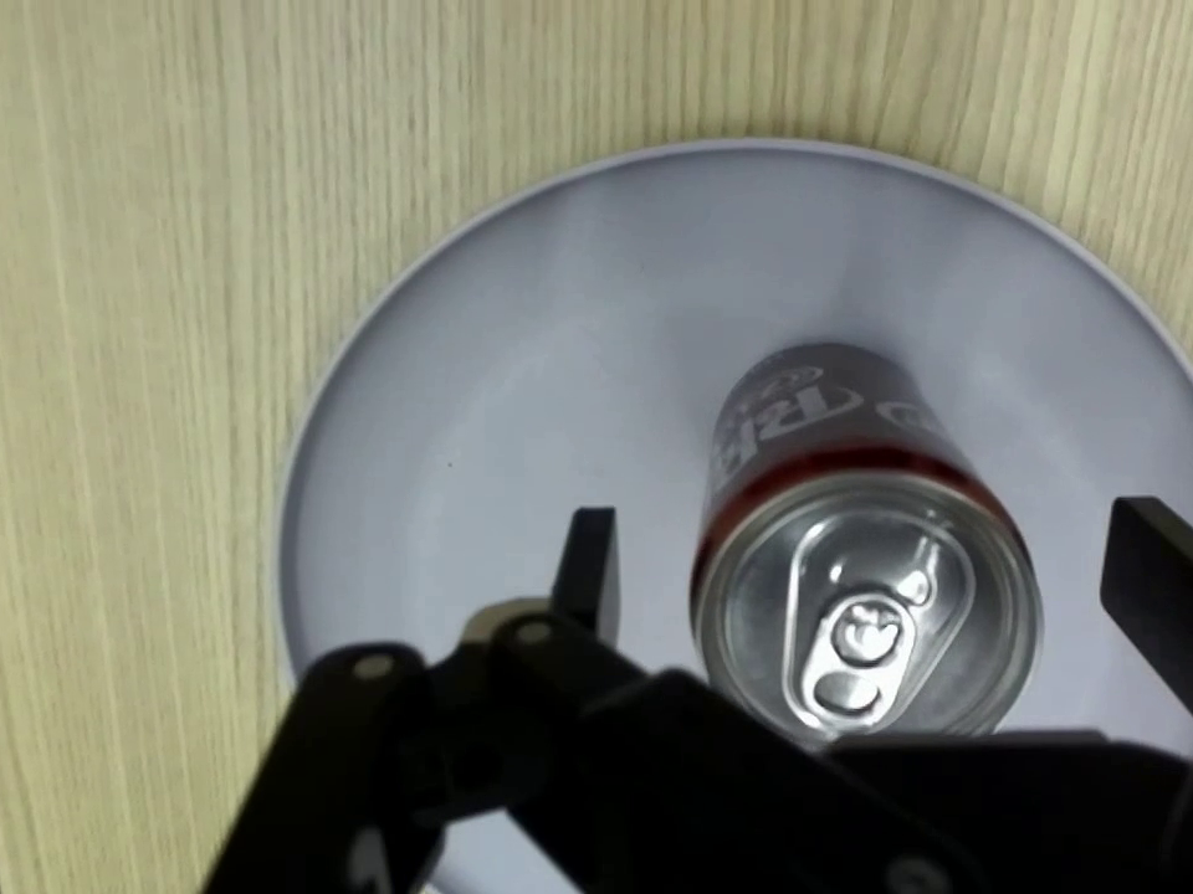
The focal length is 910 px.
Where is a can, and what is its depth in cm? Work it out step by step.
Position in the image: (863, 581)
Edges: (696, 554), (1016, 528)
Span in the image = sqrt((1016 - 696)^2 + (554 - 528)^2) = 321 px
Actual span ≈ 5.0 cm
Depth = focal length * actual span / span in the image = 910 * 5.0 / 321 = 14.2 cm
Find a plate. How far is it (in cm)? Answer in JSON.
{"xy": [542, 361], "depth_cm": 24.2}
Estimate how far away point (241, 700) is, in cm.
28.9
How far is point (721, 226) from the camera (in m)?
0.226
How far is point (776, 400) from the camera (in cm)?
18.8
